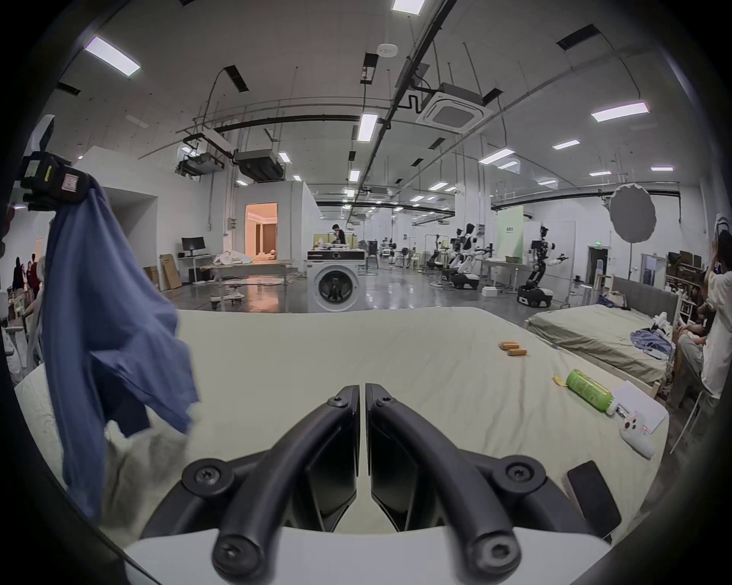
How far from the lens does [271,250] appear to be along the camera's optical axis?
6822mm

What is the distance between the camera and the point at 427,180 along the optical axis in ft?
26.097

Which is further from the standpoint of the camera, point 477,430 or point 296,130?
point 296,130

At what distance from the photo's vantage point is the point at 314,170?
26.416ft

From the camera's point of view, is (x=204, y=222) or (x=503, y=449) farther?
(x=204, y=222)

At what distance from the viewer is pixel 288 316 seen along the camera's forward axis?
0.948 m

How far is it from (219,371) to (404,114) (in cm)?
764.3

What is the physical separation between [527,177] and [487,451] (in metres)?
11.724

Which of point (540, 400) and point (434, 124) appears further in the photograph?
point (434, 124)

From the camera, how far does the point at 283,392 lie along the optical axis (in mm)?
429

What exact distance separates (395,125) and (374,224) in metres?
3.814

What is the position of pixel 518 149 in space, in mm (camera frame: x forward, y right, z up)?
(5791, 5921, 5561)

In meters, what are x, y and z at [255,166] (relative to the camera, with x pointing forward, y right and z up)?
(4.869, -3.095, 3.531)

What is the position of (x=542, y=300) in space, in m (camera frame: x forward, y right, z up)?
(3.144, 3.268, -0.136)

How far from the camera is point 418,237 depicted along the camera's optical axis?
8.104 m

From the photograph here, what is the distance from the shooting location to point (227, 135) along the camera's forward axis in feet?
14.756

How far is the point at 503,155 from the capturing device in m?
3.890

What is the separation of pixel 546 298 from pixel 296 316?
4.294 metres

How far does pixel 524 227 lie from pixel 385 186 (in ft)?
18.955

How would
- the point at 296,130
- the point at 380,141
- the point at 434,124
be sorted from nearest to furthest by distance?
the point at 434,124 → the point at 380,141 → the point at 296,130

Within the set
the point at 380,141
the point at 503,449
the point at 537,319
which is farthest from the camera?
the point at 380,141

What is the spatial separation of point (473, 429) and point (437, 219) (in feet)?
28.282

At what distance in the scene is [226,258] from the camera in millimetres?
1962
